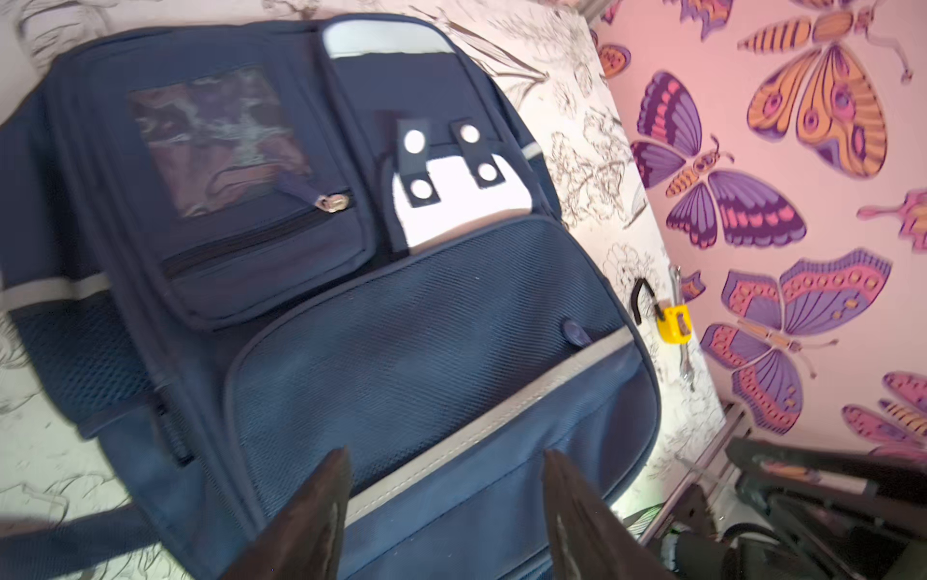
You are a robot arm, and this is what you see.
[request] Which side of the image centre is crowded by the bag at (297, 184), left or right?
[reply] left
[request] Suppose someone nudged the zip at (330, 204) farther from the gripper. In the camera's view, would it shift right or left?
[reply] left
